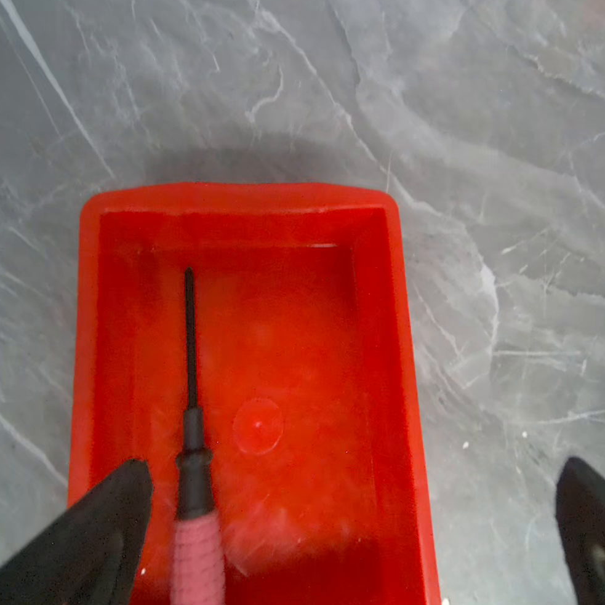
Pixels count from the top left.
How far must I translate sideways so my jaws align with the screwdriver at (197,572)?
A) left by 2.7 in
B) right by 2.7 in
A) left by 2.7 in
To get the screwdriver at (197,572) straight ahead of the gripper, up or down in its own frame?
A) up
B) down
B) down
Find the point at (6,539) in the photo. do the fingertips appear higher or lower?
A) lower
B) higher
B) higher
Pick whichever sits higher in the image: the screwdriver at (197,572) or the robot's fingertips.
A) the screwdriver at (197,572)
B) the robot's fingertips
B) the robot's fingertips
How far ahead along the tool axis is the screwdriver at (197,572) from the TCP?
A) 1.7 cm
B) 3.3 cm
B) 3.3 cm
